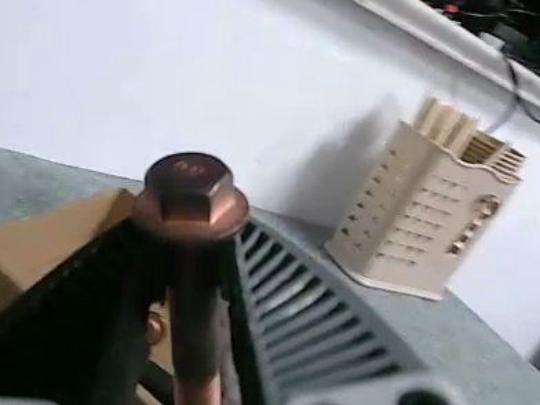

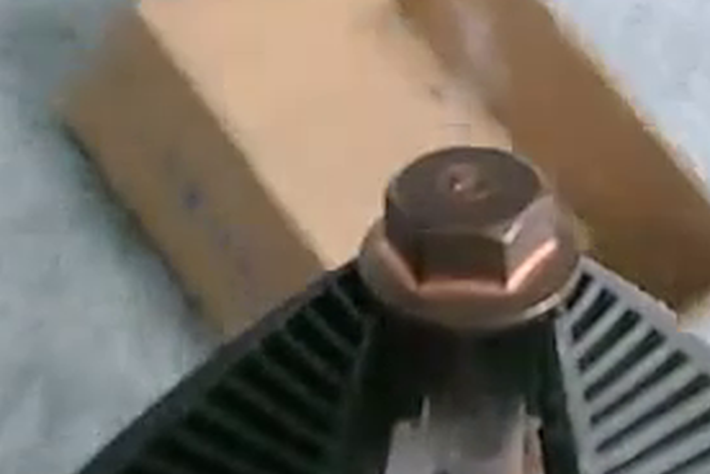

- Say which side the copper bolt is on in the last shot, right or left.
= right
